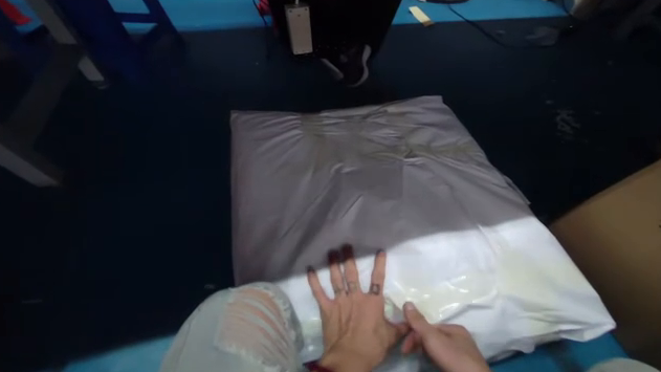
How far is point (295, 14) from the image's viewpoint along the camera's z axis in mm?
650

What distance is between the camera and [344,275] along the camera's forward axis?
52.1cm

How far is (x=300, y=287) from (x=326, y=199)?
6.22 inches

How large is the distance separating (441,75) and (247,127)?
1.004m

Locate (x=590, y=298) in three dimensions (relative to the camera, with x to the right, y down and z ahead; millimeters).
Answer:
(383, 210, 537)

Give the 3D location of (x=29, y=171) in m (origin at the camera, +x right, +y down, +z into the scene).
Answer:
(-0.586, -0.045, 0.705)

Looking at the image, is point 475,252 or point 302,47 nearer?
point 475,252

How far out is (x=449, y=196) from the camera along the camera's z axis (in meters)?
0.574

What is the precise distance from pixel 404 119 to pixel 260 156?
1.045 ft

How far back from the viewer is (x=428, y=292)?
1.653 ft

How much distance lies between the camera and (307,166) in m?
0.619

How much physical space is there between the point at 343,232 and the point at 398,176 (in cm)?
14.9

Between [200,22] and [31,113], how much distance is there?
687 mm

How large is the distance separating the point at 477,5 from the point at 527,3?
320 millimetres

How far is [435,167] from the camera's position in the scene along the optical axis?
624 mm

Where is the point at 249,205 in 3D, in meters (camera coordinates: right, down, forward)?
(-0.136, 0.037, 0.611)

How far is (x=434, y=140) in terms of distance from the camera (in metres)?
0.657

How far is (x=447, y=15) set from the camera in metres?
1.293

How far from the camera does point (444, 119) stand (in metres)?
0.698
